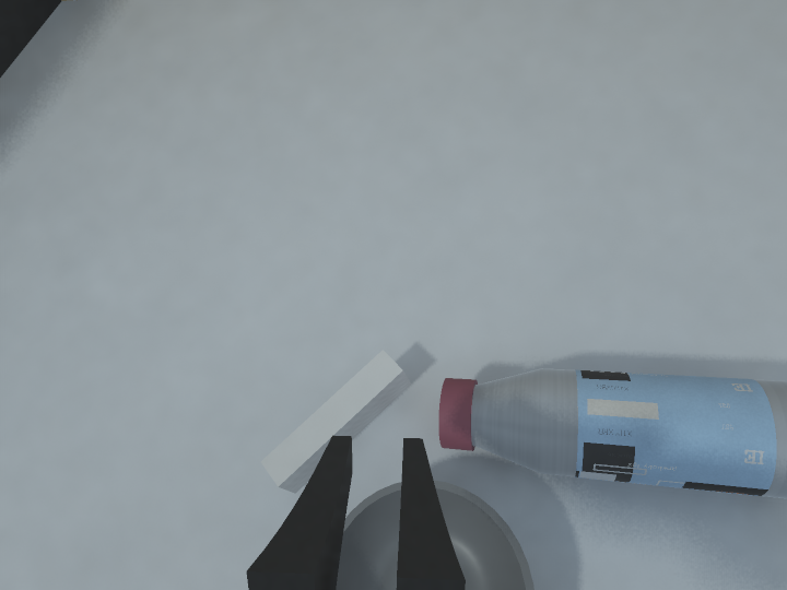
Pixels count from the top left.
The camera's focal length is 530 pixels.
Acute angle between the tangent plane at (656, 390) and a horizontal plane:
26°
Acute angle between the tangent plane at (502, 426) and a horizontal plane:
33°
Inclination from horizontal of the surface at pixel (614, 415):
5°
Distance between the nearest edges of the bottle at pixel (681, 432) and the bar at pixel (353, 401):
2.2 centimetres
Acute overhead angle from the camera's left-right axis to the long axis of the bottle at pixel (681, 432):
8°
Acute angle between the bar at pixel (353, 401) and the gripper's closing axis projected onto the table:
43°
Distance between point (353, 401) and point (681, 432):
13.3 centimetres
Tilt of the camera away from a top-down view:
31°
